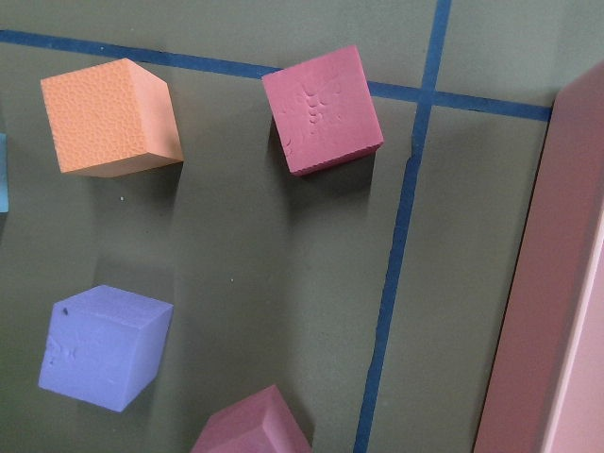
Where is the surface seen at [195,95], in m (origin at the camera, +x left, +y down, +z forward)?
(0.080, -0.097, 0.326)

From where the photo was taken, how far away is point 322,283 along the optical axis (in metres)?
0.33

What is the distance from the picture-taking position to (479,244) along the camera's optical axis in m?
0.32

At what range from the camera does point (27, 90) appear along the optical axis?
1.106 feet

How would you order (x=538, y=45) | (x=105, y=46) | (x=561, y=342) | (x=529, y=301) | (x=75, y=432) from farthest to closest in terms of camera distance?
1. (x=75, y=432)
2. (x=105, y=46)
3. (x=538, y=45)
4. (x=529, y=301)
5. (x=561, y=342)

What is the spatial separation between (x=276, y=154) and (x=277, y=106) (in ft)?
0.20

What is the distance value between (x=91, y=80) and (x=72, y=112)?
0.02 m

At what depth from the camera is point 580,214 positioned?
0.23 metres

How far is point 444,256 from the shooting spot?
320mm

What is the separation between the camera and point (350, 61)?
0.850 feet

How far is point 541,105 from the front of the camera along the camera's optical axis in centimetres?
30.7

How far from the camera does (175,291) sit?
33.8cm

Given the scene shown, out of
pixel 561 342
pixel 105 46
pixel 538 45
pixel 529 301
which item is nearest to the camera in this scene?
pixel 561 342

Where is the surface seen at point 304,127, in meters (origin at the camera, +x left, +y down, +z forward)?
(-0.001, -0.059, 0.265)

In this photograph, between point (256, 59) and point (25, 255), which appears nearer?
point (256, 59)

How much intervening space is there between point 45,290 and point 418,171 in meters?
0.30

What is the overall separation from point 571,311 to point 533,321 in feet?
0.15

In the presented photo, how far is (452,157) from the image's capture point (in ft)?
1.03

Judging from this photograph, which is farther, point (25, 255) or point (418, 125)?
point (25, 255)

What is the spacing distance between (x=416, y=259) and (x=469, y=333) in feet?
0.22

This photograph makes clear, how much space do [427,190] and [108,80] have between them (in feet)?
0.74

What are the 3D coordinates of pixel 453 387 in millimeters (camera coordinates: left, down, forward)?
(-112, 121, 326)

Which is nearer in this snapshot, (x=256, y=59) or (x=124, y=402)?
(x=124, y=402)
